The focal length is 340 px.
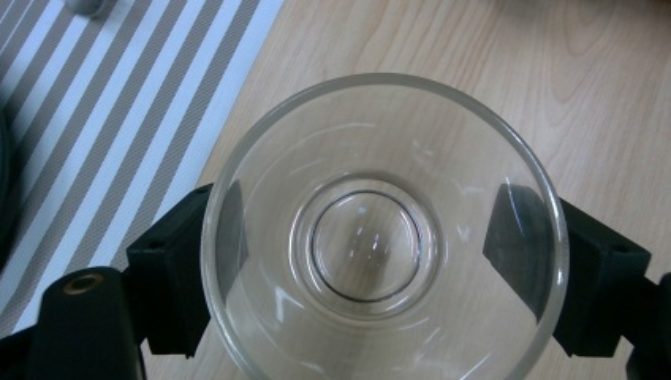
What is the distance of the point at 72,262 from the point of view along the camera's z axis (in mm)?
191

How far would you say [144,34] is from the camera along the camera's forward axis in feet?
0.706

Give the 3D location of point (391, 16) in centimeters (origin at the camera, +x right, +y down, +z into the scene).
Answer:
(3.3, -10.3, 20.2)

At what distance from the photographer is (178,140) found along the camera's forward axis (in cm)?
20.0

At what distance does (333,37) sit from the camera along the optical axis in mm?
203

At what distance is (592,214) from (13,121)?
33.7 centimetres

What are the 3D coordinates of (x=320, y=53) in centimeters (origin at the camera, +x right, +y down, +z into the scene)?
(-0.9, -8.1, 20.2)

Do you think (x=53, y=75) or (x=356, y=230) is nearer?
(x=356, y=230)

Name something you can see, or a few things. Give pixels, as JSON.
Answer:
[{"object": "clear glass", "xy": [383, 238]}]

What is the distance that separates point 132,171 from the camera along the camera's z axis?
0.199 m

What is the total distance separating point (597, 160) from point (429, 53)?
0.106 metres

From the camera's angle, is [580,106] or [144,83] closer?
[580,106]

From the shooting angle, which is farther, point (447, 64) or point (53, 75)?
point (53, 75)

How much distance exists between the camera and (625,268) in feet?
0.212

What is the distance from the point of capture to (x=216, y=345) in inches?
7.00

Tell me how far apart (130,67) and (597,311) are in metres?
0.251

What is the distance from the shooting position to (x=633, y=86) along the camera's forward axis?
18.3 centimetres

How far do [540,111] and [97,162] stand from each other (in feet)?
0.832
